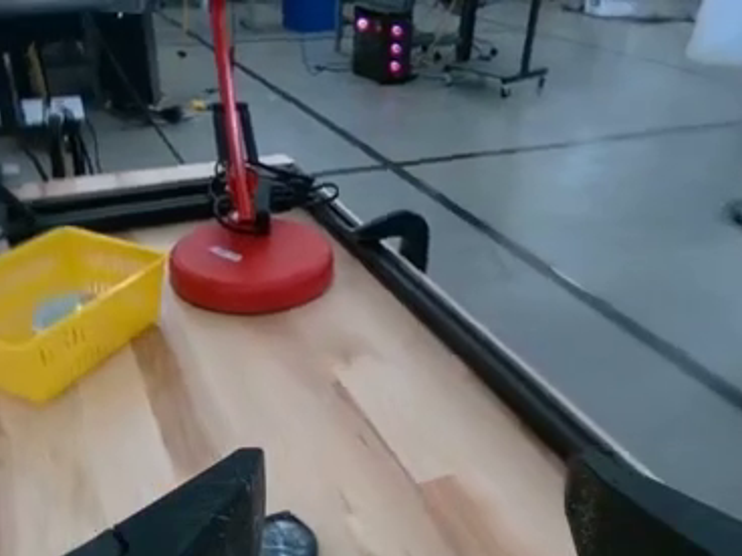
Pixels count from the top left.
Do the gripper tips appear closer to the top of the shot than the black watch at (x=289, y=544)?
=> Yes.
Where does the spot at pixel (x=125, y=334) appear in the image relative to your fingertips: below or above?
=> Above.
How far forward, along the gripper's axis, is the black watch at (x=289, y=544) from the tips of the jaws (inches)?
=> 7.3 inches.
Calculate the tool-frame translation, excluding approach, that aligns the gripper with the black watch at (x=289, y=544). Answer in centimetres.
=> 4.5 centimetres left; 14.9 centimetres down.
